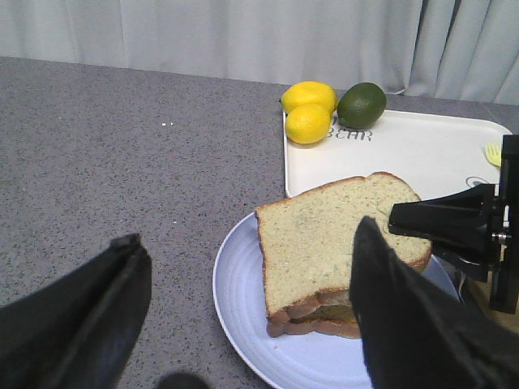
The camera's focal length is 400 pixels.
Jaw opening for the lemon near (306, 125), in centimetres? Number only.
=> 6.5
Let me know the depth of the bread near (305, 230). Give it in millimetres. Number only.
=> 352
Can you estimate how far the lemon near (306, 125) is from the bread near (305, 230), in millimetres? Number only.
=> 241
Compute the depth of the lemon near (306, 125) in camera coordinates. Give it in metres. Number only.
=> 0.559
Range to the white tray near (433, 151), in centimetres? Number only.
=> 60.9
